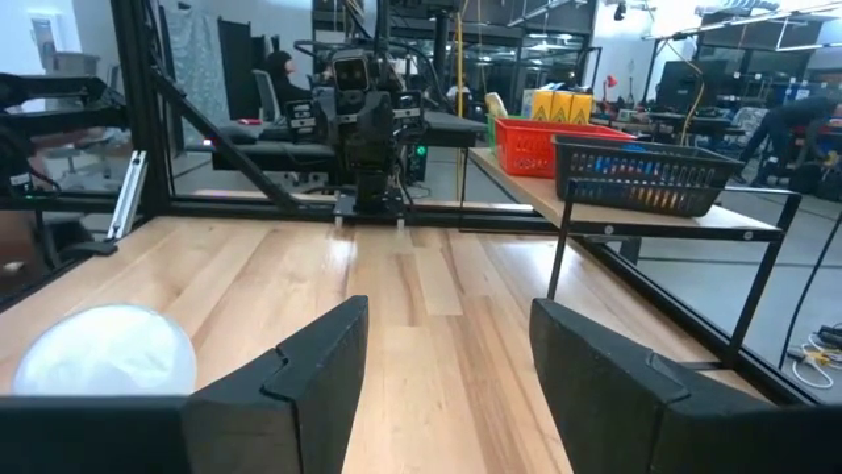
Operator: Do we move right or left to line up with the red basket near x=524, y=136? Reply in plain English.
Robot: Aligning the TCP with the red basket near x=524, y=136 requires a shift to the right.
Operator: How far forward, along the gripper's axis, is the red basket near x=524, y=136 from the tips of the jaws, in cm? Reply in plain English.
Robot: Ignoring sideways offset, the red basket near x=524, y=136 is ahead of the fingertips along the gripper's axis by 41.9 centimetres.
